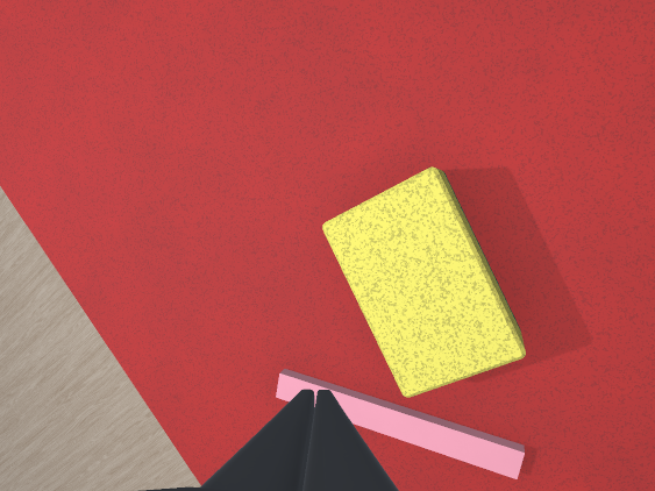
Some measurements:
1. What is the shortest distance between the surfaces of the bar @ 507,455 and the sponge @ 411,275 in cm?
2.6
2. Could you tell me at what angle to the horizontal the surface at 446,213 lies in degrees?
1
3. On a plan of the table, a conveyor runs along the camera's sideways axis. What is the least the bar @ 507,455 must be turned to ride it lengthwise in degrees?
10
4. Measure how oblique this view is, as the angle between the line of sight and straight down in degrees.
21
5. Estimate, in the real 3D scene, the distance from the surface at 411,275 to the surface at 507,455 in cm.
12.8
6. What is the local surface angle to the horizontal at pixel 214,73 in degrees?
0
